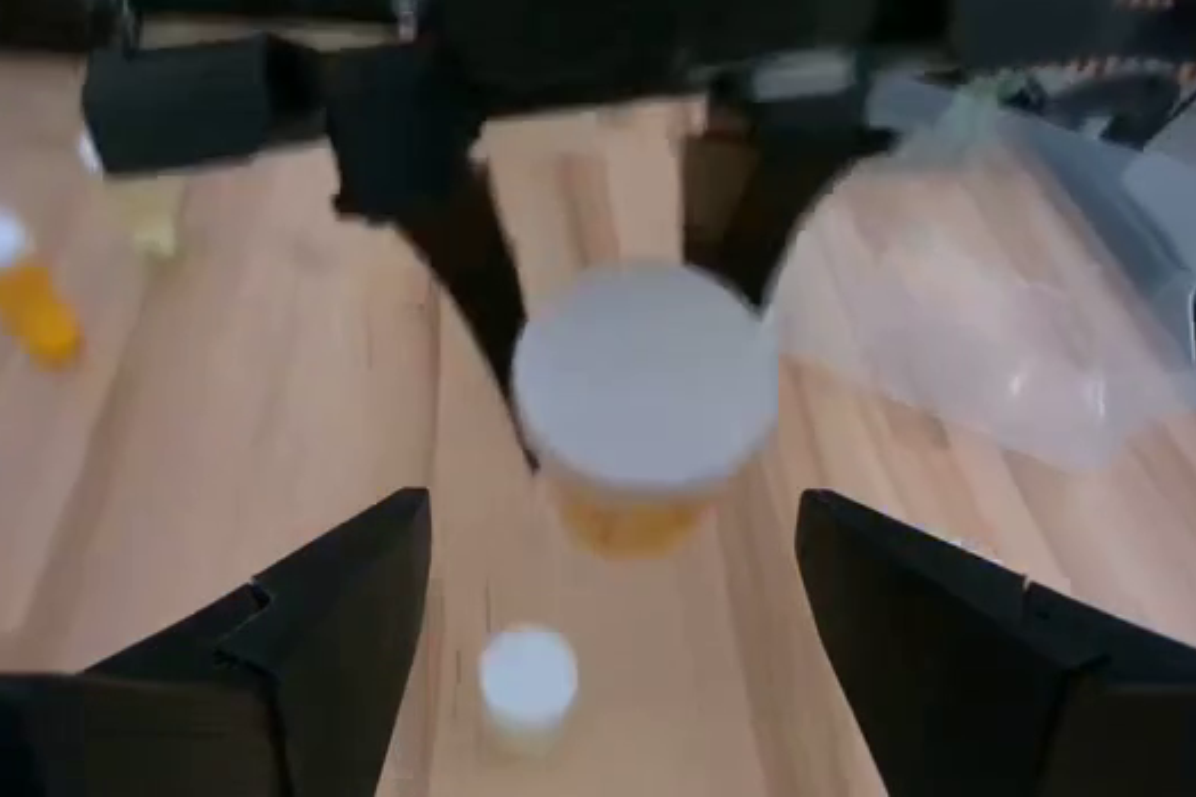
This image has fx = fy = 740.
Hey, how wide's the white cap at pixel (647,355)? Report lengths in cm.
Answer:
4.7
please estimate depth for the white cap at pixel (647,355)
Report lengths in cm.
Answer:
13.3
